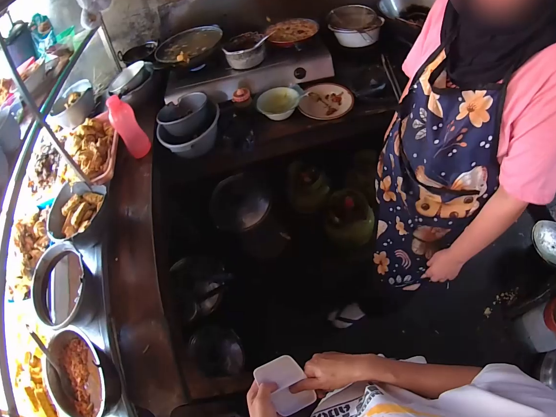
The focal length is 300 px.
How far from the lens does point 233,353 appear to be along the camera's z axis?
3.914ft

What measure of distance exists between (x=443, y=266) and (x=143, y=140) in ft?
3.202

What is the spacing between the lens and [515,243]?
1285mm

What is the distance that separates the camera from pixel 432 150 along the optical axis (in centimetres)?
50.5

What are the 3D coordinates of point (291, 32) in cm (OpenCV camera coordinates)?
(2.7, -75.1, 112.8)

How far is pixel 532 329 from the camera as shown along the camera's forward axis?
0.920 m

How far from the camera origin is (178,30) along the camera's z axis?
125.6cm

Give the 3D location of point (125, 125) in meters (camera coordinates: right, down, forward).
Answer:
(-0.507, -0.240, 0.846)

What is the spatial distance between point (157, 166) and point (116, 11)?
96.2cm

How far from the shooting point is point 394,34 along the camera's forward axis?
3.799 feet

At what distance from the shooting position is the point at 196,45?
110.6 centimetres

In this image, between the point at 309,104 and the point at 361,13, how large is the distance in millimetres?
619

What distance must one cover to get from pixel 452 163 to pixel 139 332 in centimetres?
79.3

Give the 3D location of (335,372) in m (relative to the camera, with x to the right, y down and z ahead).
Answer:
(0.072, 0.251, 0.397)

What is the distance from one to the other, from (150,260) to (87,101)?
0.775 m

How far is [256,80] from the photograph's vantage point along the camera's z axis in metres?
1.114

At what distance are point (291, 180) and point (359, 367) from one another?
1.279 meters

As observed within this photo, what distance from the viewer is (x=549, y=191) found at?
379mm
